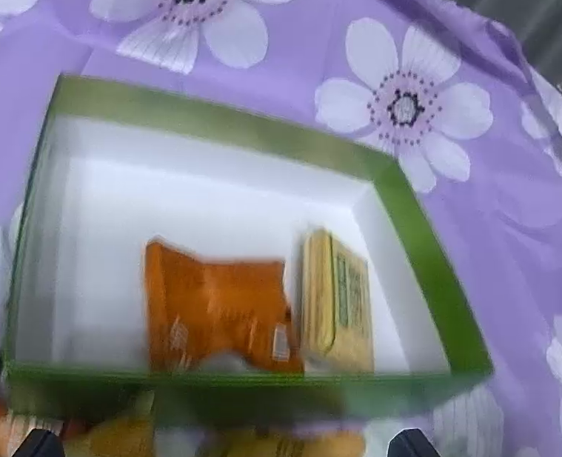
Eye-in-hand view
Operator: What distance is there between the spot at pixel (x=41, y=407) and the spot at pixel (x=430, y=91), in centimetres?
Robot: 55.1 centimetres
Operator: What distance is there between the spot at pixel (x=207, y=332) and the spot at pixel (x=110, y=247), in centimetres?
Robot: 9.2 centimetres
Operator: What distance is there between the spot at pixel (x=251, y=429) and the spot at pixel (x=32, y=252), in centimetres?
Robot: 15.4 centimetres
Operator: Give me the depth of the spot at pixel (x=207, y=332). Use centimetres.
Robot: 21.7 centimetres
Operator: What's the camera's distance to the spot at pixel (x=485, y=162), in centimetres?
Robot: 57.5 centimetres
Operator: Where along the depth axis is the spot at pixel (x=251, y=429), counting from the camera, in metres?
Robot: 0.225 metres
